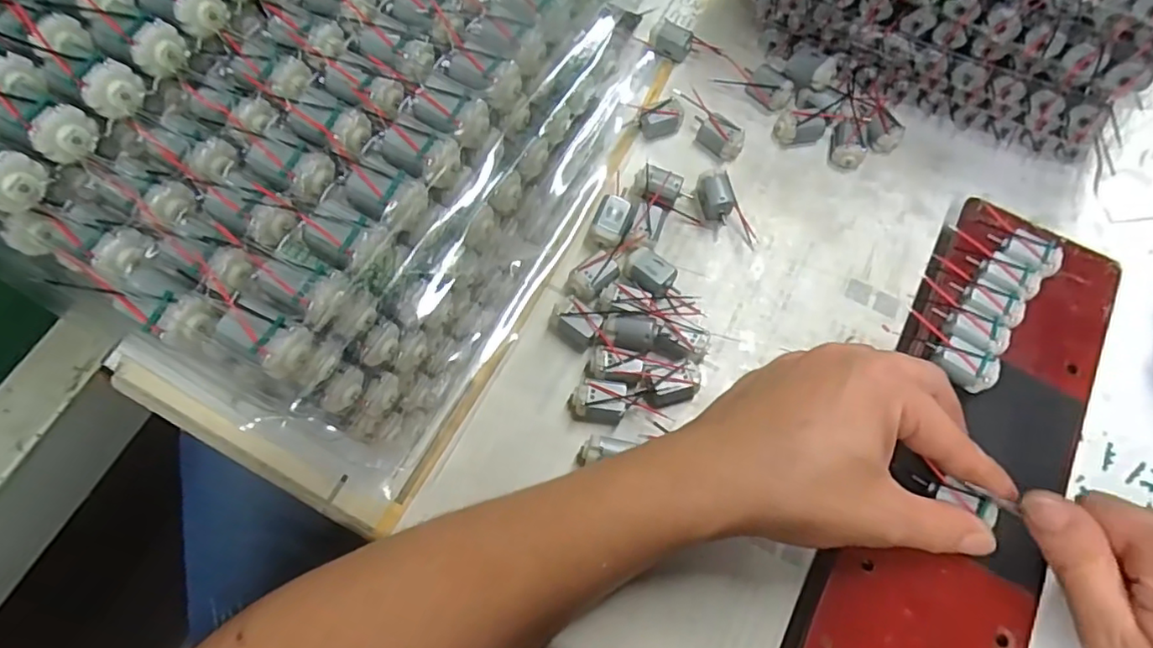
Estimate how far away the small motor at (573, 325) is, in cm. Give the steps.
Endpoints: (552, 310), (598, 339)
True span ≈ 2.9 cm
Span in the image = √((598 − 552)² + (339 − 310)²) = 54 px
Focal length ≈ 590 px
Depth = focal length × true span / span in the image = 590 × 2.9 / 54 = 31.7 cm
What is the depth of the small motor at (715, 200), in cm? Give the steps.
Endpoints: (716, 170), (716, 223)
True span ≈ 3.2 cm
Span in the image = 223 − 170 = 53 px
Depth = focal length × true span / span in the image = 590 × 3.2 / 53 = 35.6 cm
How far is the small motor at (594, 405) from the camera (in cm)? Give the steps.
Endpoints: (566, 403), (630, 403)
True span ≈ 3.3 cm
Span in the image = 630 − 566 = 64 px
Depth = focal length × true span / span in the image = 590 × 3.3 / 64 = 30.4 cm
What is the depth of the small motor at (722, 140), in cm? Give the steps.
Endpoints: (694, 138), (744, 138)
True span ≈ 3.2 cm
Span in the image = 744 − 694 = 50 px
Depth = focal length × true span / span in the image = 590 × 3.2 / 50 = 37.8 cm
